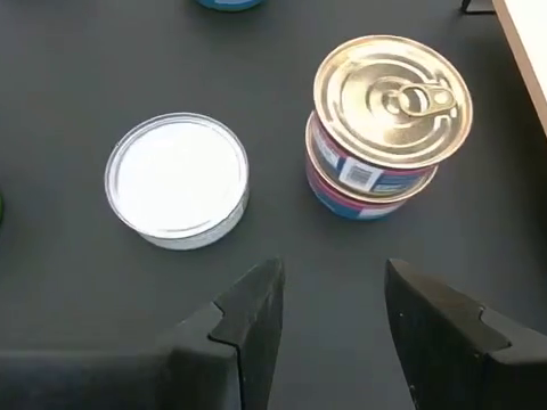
How far forward, along the gripper's axis, is the gold-topped tin located at (393, 103) from the tips of the jaws?
About 110 mm along the axis.

Left or right of the gripper: the gold-topped tin located at (393, 103)?
Right, I think.

